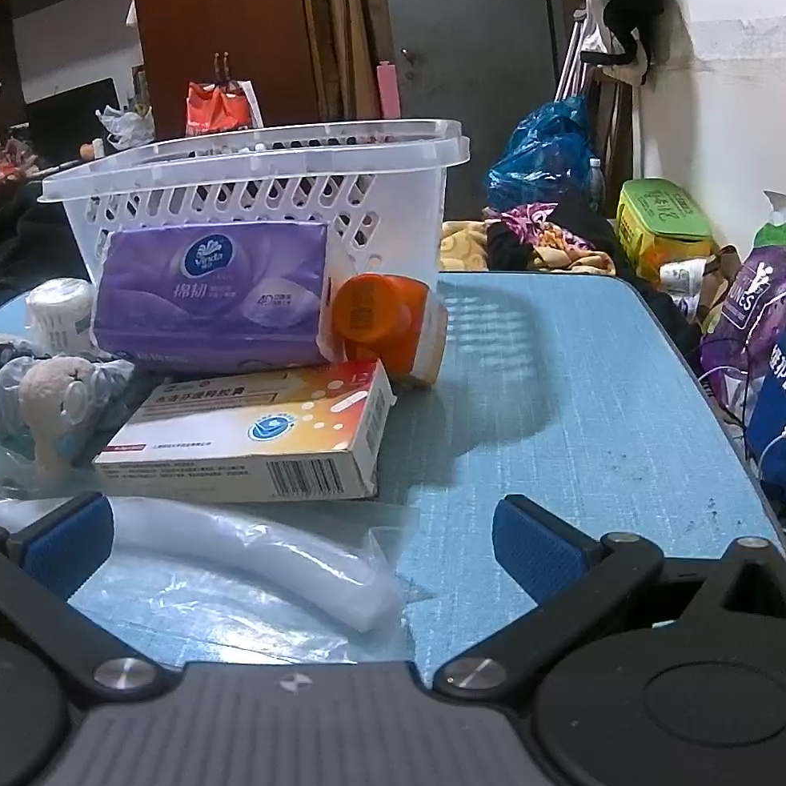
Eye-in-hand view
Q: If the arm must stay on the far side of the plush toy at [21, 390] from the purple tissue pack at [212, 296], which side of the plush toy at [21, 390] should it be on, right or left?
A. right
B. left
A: B. left
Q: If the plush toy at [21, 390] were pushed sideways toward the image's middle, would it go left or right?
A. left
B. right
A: B. right
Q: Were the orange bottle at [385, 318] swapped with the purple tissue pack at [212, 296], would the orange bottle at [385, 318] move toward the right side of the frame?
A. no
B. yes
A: A. no
